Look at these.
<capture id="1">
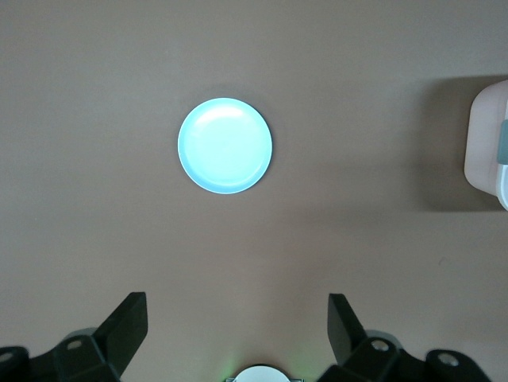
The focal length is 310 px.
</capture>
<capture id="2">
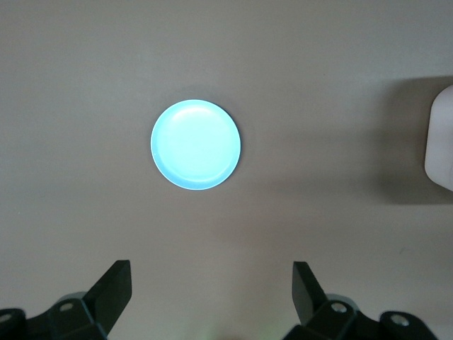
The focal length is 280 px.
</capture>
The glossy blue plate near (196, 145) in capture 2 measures 18.7 cm across.
